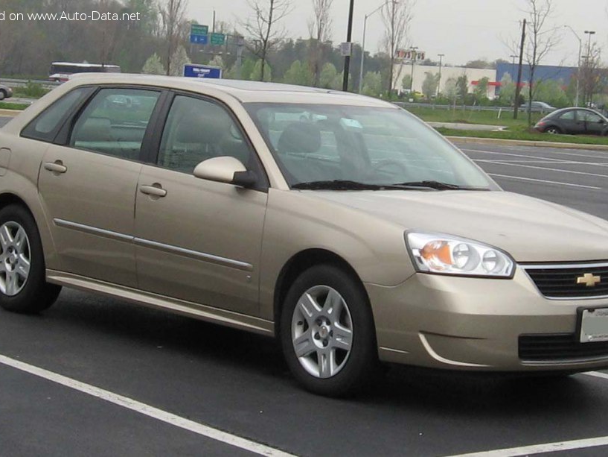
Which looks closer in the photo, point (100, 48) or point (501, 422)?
point (501, 422)

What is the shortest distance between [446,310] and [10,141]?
3683mm

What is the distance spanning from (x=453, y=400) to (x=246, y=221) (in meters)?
1.41

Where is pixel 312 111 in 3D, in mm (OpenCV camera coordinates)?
(47, -667, 6926)

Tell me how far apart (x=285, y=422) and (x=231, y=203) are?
1.42m

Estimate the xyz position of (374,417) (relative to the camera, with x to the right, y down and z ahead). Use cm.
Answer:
(33, 88, 567)

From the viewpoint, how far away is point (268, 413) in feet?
18.6

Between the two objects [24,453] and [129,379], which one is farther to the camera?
[129,379]

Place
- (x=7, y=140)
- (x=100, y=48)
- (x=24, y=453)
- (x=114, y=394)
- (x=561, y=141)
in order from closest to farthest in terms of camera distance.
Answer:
1. (x=24, y=453)
2. (x=114, y=394)
3. (x=7, y=140)
4. (x=561, y=141)
5. (x=100, y=48)

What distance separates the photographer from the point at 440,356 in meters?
5.58

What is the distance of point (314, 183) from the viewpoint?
6426 mm

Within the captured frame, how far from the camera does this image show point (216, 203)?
6536 mm

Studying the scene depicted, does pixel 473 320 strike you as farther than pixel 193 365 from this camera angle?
No

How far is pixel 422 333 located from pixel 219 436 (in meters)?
1.05

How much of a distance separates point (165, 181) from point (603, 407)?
2.68m

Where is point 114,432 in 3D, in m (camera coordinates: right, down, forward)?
(-0.82, 0.88, 5.23)

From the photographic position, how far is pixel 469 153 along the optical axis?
3179 cm

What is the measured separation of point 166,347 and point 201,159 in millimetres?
1136

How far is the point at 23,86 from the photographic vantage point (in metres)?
73.5

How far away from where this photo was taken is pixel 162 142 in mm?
7047

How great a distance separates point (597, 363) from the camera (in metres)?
5.81

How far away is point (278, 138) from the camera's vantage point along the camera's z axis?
6.65 m

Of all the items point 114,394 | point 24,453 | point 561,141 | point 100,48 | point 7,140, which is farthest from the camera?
point 100,48
